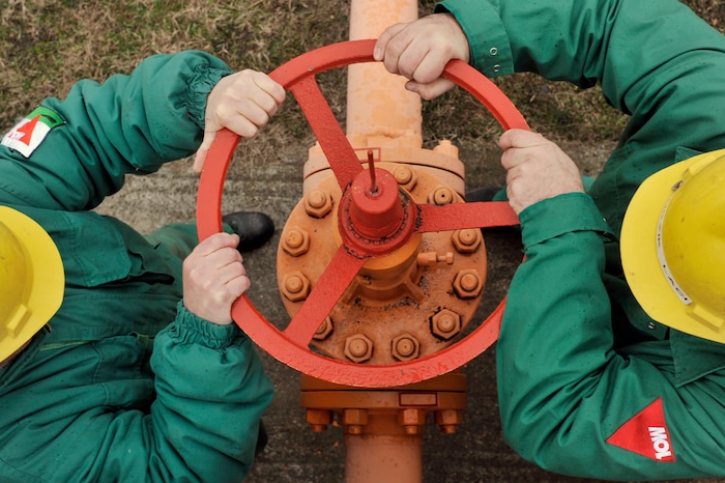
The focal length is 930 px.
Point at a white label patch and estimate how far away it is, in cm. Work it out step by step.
Position in the image: (32, 131)
Endpoints: (7, 147), (57, 113)
Size in the image = √((57 - 7)² + (147 - 113)²) = 60 px
Physical size ≈ 9.0 cm
Depth = focal length · physical size / size in the image = 930 · 9.0 / 60 = 139.5 cm
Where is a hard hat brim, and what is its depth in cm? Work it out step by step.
Position in the image: (649, 261)
Endpoints: (647, 178), (685, 332)
Size in the image = √((685 - 647)² + (332 - 178)²) = 159 px
Physical size ≈ 19.3 cm
Depth = focal length · physical size / size in the image = 930 · 19.3 / 159 = 112.9 cm
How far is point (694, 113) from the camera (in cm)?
127.8
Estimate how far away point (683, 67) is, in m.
1.295
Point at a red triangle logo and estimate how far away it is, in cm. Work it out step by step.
Position in the image: (646, 434)
Endpoints: (619, 427), (671, 442)
Size in the image = √((671 - 619)² + (442 - 427)²) = 54 px
Physical size ≈ 6.8 cm
Depth = focal length · physical size / size in the image = 930 · 6.8 / 54 = 117.1 cm
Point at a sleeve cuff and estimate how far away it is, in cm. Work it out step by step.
Position in the image: (561, 219)
Endpoints: (521, 225), (600, 212)
Size in the image = √((600 - 521)² + (225 - 212)²) = 80 px
Physical size ≈ 10.1 cm
Depth = focal length · physical size / size in the image = 930 · 10.1 / 80 = 117.4 cm
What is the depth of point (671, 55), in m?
1.308
